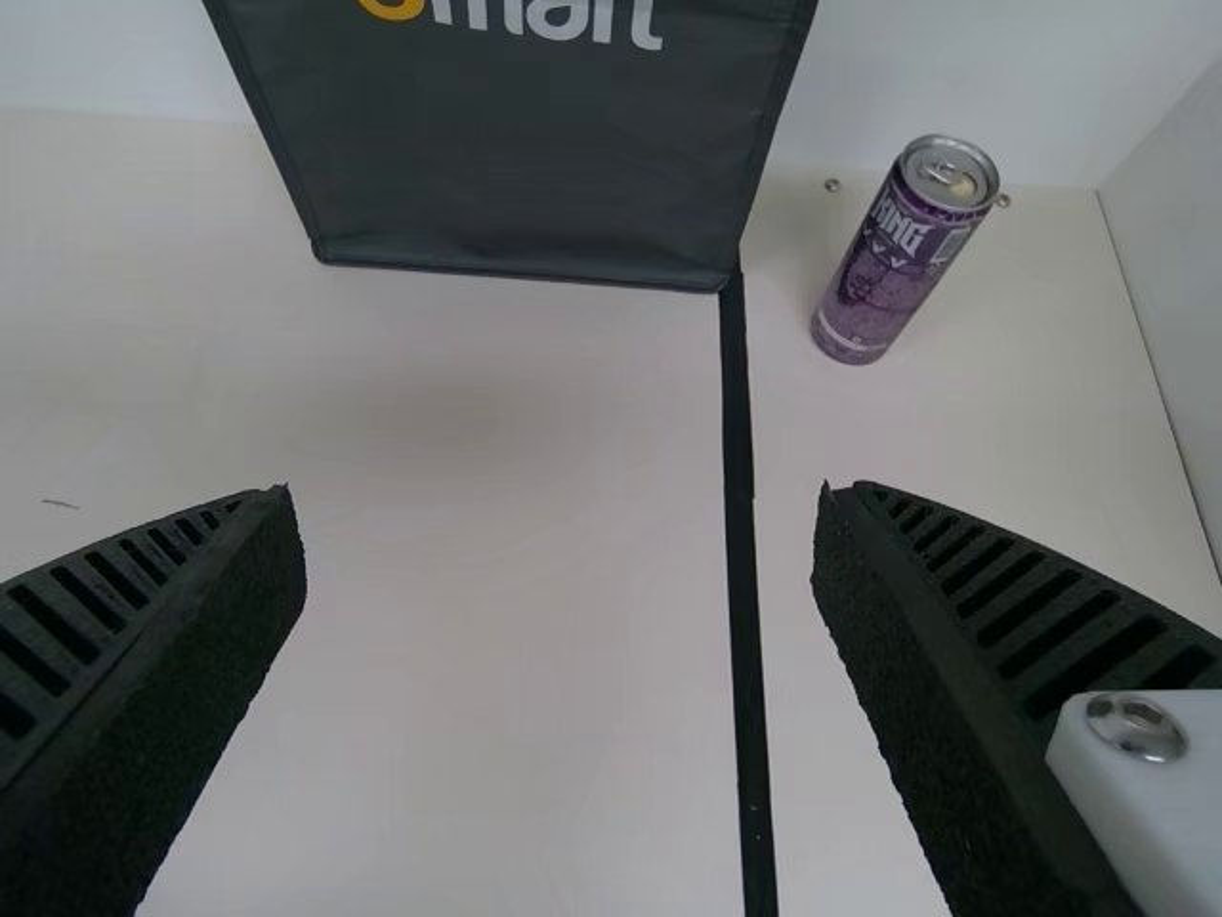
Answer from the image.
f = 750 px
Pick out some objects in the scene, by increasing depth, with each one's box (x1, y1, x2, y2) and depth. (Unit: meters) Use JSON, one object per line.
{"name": "purple beverage can", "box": [811, 136, 1001, 365], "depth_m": 0.405}
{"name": "dark gray fabric box", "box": [204, 0, 815, 290], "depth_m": 0.434}

